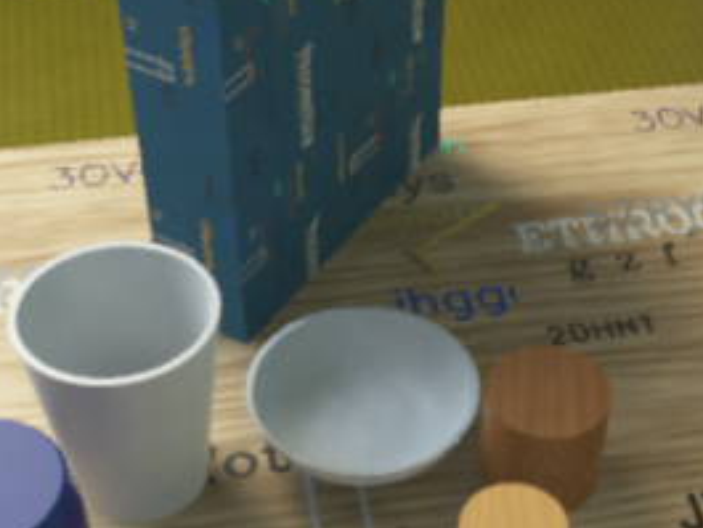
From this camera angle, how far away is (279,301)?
31.44 inches

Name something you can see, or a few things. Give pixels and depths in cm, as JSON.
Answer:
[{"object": "bowl", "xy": [362, 394], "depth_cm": 75.3}]

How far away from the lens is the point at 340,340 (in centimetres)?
76.0

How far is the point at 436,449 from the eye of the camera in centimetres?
68.6

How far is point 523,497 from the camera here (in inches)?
16.24

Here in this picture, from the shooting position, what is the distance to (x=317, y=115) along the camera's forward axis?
76.1 centimetres

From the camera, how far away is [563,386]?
0.683 meters

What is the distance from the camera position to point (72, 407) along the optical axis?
0.635 m

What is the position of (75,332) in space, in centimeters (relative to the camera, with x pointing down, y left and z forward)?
(3.2, 12.5, 69.7)

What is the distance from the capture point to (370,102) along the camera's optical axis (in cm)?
80.8
